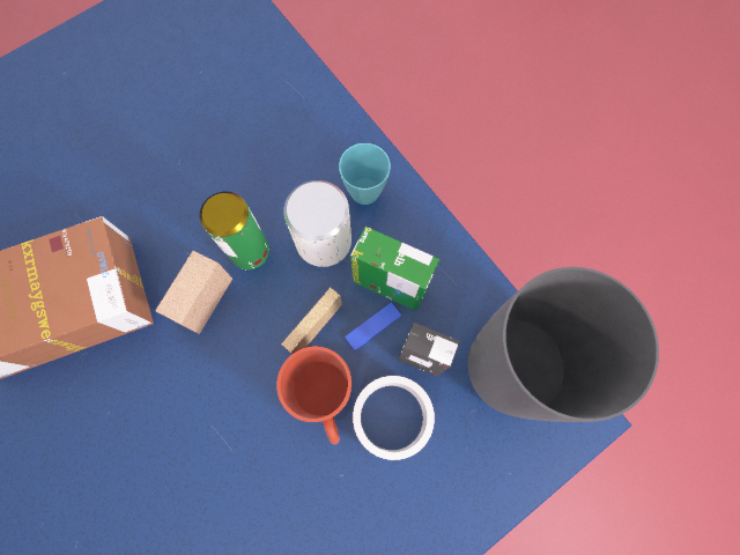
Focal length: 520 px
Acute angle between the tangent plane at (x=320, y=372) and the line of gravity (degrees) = 90
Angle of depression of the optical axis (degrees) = 74
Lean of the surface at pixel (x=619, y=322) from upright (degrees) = 0
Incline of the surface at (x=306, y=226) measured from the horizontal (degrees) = 0
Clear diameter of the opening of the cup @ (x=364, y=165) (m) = 0.060
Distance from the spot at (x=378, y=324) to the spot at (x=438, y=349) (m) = 0.131
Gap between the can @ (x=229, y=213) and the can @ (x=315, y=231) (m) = 0.035
